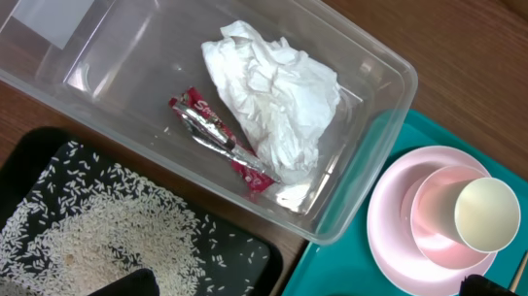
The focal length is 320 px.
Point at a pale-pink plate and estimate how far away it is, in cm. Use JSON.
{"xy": [427, 280], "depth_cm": 39.5}
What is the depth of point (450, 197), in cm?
32.0
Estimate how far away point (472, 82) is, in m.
0.421
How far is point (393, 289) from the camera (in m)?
0.393
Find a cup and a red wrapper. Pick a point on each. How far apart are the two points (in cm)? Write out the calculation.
Cup: at (470, 212), depth ≈ 32.6 cm
Red wrapper: at (258, 180), depth ≈ 34.3 cm
Offset across the image ≈ 22.4 cm
Depth offset = 34.3 − 32.6 = 1.7 cm
Distance = √(offset across the image² + depth offset²) = √(22.4² + 1.7²) = 22.5 cm
